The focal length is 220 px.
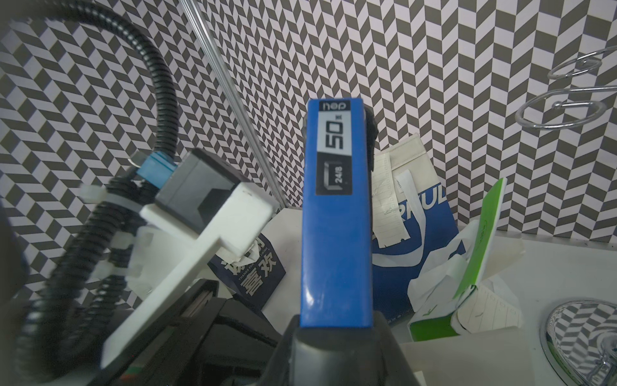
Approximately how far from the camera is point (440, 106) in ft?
1.361

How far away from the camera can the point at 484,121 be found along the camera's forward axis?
15.37 inches

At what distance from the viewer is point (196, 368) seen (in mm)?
98

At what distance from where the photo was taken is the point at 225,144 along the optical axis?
2.366 feet

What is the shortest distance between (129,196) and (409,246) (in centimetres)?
35.1

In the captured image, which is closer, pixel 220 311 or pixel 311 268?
pixel 311 268

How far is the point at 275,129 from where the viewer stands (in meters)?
0.702

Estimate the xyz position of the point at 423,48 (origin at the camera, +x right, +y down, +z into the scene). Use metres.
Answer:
(0.181, -0.250, 0.380)

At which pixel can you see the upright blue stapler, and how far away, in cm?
(335,217), 7.5 cm

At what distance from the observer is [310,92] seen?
0.551 m

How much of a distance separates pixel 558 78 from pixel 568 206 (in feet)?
0.697

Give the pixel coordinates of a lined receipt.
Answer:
(484,309)

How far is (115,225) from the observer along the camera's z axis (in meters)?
0.094

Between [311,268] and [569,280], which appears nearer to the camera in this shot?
[311,268]

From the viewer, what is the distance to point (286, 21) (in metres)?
0.485

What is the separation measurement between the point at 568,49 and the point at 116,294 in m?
0.535

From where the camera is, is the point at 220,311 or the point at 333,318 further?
the point at 220,311

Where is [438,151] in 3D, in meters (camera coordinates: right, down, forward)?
(0.251, -0.097, 0.460)

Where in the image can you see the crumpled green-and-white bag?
[434,322]

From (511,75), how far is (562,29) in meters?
0.065
